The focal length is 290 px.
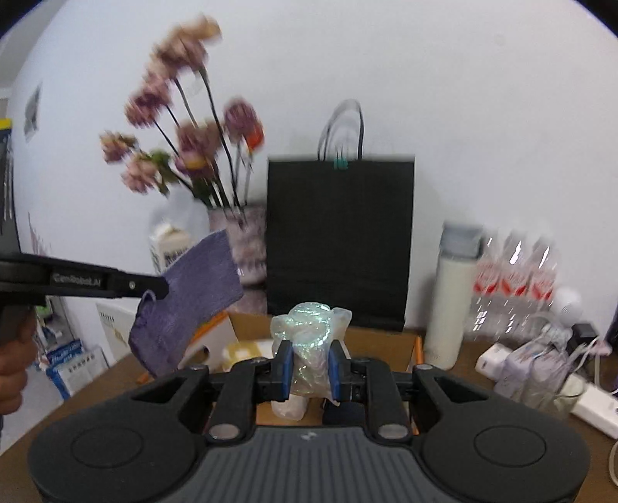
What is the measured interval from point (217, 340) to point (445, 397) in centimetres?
43.9

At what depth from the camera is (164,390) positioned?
0.074m

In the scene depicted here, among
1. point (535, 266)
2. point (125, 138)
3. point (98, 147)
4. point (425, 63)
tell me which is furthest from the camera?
point (98, 147)

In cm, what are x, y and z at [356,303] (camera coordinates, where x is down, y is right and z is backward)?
(4.1, 7.8, -48.1)

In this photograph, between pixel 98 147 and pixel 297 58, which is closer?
pixel 297 58

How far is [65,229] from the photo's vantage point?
98.5 cm

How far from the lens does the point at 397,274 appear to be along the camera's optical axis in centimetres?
43.5

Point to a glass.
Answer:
(552, 383)

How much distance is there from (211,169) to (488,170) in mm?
484

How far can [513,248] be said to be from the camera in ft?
1.420

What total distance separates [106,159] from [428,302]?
739mm

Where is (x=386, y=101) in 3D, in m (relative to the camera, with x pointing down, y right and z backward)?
(-0.323, 0.139, -0.441)

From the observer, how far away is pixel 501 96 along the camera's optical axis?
35.6 centimetres

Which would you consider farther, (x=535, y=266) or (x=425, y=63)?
(x=535, y=266)

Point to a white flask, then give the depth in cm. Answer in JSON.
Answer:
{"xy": [452, 302], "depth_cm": 38.5}

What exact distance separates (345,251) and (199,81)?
1.798 feet

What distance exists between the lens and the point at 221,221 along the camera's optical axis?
1.659 feet

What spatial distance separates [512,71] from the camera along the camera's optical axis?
324 mm

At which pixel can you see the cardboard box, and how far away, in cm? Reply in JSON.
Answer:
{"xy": [386, 344], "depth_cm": 41.8}

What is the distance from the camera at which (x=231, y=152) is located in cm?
43.7
